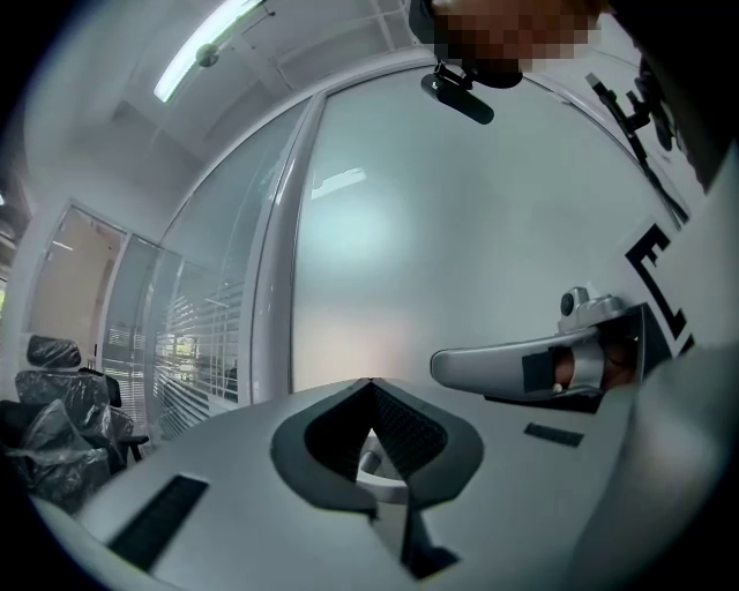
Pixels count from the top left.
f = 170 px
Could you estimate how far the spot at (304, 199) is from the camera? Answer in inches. about 13.3 inches
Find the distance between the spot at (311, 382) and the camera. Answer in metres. about 0.229 metres
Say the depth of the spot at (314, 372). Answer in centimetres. about 23.2 centimetres
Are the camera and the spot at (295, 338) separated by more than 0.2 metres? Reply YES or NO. YES
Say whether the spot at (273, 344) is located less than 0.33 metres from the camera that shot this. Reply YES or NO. YES
